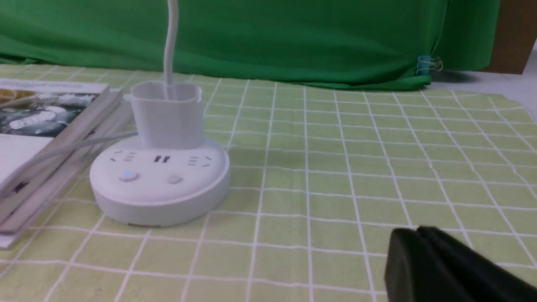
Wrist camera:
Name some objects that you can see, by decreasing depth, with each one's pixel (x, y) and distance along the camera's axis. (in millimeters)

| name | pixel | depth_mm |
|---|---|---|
| brown box | [515, 37] | 703 |
| green cloth | [378, 44] | 640 |
| green cloth | [321, 180] | 427 |
| white desk lamp | [169, 173] | 366 |

